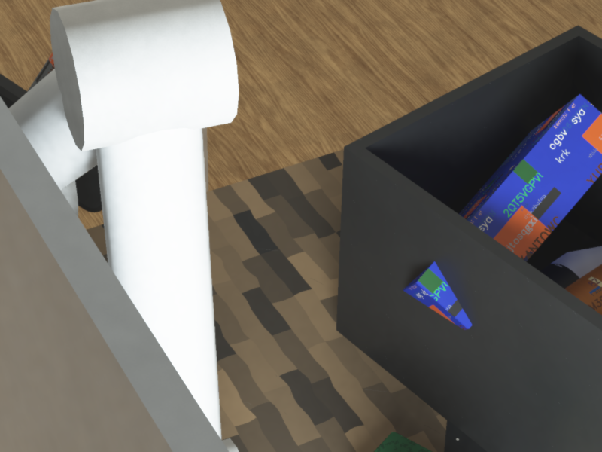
[request] The box located at (527, 195) to the point at (425, 324), how far?
A. 0.14 m B. 0.08 m
[reply] A. 0.14 m
[request] The point at (456, 33) to the point at (312, 296), how far?
A. 2.11 m B. 3.68 m
[reply] A. 2.11 m
[request] The point at (491, 357) to the point at (225, 291), how far?
A. 0.16 m B. 0.33 m
[reply] B. 0.33 m
[request] The point at (244, 108) to the point at (162, 319), how far?
A. 2.33 m B. 3.42 m C. 1.08 m D. 1.58 m
[reply] A. 2.33 m
